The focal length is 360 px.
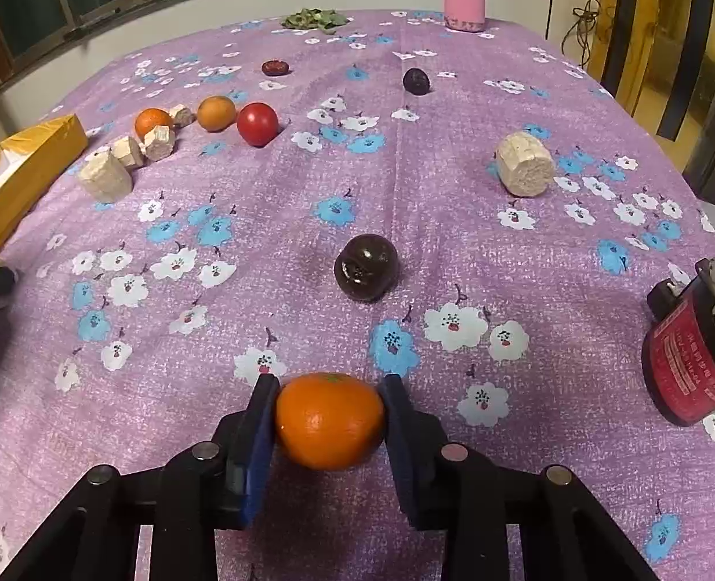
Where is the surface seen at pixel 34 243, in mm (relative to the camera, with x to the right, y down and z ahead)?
(-244, -37, 186)

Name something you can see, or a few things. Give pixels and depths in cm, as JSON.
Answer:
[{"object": "orange", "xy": [330, 421], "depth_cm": 9.2}]

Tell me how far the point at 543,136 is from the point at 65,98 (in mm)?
754

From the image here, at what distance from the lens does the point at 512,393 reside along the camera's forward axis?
121mm

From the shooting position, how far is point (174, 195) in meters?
0.198

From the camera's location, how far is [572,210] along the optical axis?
0.179 metres

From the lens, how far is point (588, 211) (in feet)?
0.586

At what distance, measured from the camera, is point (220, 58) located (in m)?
0.384

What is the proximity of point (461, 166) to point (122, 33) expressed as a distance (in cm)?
157.4

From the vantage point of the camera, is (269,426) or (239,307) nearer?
(269,426)

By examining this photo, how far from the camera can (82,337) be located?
0.138 meters

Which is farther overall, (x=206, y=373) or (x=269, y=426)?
(x=206, y=373)

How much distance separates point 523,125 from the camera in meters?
0.237

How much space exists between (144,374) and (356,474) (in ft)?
0.315

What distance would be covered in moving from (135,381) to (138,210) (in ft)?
0.404

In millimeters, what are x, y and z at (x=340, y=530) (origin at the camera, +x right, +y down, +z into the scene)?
(-4, 75, 93)

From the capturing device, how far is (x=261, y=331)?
14.1 centimetres

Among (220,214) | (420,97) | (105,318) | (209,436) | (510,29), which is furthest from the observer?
(510,29)
